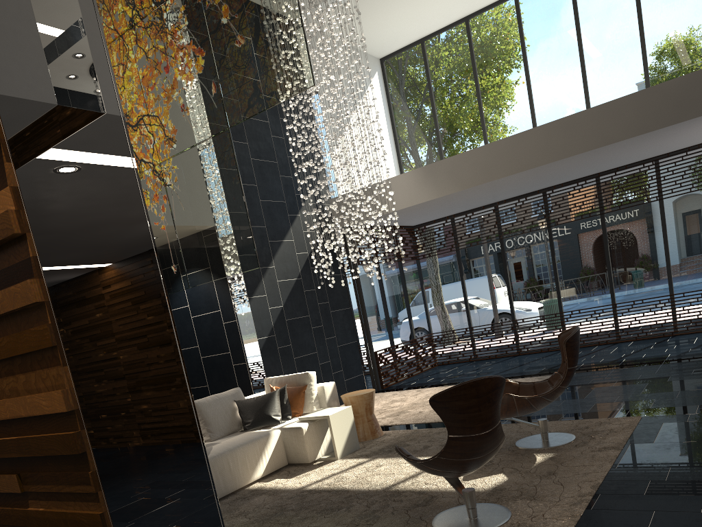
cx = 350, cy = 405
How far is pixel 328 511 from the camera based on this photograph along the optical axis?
4.37 m

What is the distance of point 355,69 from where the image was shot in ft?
34.3

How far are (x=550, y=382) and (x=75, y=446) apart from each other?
4497 mm

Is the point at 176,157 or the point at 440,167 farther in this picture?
the point at 440,167

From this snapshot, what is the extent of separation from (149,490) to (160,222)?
1768 mm

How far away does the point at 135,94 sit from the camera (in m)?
2.65

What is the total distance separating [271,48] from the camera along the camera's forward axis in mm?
2211

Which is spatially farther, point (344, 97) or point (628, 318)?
point (628, 318)

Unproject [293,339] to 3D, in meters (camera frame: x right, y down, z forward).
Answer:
(-0.84, -0.96, 8.54)

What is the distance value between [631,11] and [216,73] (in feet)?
30.4

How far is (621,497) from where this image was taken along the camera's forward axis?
11.7ft

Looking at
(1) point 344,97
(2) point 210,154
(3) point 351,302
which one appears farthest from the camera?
(3) point 351,302

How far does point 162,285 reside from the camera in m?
1.48

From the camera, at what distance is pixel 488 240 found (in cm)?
1089

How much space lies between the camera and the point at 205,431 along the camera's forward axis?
5.90 metres

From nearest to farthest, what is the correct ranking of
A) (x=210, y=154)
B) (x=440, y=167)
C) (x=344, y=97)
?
(x=210, y=154) < (x=344, y=97) < (x=440, y=167)

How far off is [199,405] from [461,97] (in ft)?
26.2

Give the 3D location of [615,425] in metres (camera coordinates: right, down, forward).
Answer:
(2.29, 0.17, 5.10)

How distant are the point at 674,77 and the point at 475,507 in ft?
28.0

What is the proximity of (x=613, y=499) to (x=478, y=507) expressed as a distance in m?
0.80

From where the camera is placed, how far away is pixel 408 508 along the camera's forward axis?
4.10 m

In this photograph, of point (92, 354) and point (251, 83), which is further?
point (251, 83)

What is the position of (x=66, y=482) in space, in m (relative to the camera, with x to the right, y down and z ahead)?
(-0.65, 0.18, 1.36)
